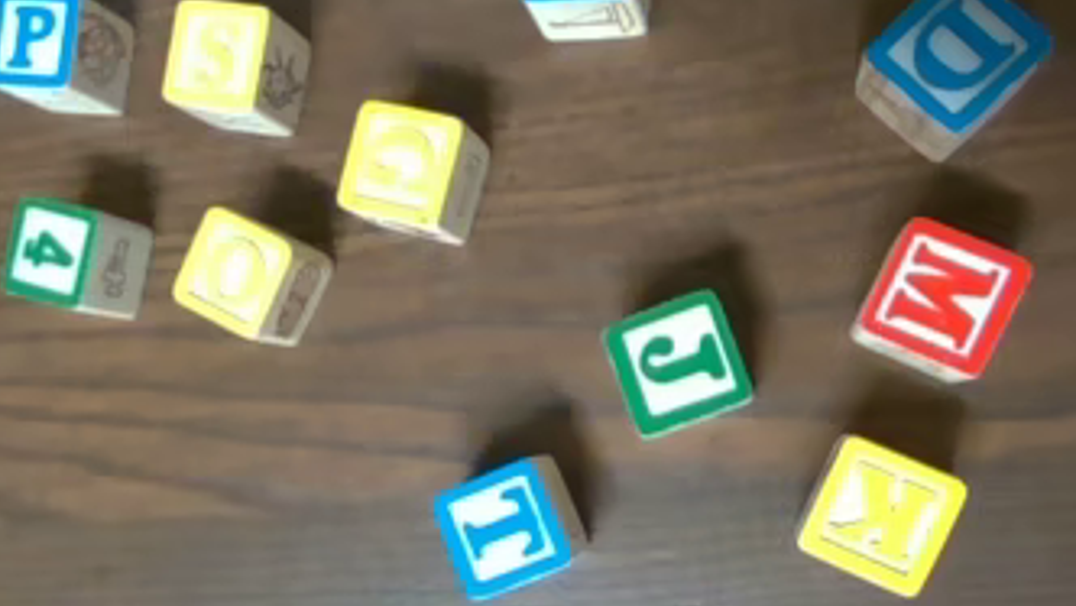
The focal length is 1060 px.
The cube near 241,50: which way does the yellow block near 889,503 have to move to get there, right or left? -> left
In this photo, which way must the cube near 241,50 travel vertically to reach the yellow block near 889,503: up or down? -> down
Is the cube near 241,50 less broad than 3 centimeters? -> no
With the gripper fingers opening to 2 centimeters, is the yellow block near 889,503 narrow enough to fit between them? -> no
